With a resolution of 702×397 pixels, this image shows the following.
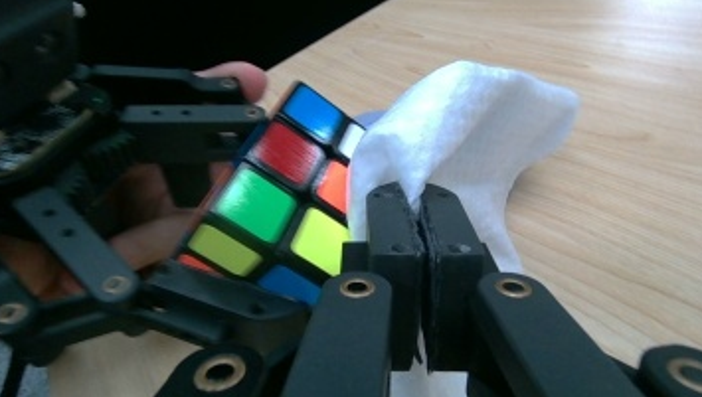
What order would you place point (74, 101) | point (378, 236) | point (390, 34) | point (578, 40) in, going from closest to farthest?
point (378, 236), point (74, 101), point (578, 40), point (390, 34)

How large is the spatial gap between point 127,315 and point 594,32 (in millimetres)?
392

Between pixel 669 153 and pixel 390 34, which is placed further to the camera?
pixel 390 34

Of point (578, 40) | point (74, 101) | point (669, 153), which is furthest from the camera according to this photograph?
point (578, 40)

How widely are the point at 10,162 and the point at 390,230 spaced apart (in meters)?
0.111

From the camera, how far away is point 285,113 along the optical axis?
0.527 ft

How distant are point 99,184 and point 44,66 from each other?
0.039 meters

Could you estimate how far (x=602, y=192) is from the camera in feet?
0.759

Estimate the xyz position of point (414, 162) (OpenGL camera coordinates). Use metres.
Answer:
(0.016, 0.009, -0.110)

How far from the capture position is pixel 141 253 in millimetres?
177

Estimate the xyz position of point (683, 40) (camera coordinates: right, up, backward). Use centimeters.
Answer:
(24.8, 11.8, -30.5)

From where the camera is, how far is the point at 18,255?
0.470 feet

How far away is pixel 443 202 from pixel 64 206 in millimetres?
105

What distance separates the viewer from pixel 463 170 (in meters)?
0.135

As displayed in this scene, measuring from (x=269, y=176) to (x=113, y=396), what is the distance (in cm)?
18.2

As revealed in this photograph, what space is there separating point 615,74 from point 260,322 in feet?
1.017

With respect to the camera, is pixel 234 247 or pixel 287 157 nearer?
pixel 234 247

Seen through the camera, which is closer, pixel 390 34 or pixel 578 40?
pixel 578 40

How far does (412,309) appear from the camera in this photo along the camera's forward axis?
7.9 cm

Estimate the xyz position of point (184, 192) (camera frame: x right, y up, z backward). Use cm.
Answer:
(-6.9, 0.2, -18.2)

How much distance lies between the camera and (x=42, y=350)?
11.5 cm

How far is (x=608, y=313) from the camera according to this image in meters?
0.185

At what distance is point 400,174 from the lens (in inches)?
4.39
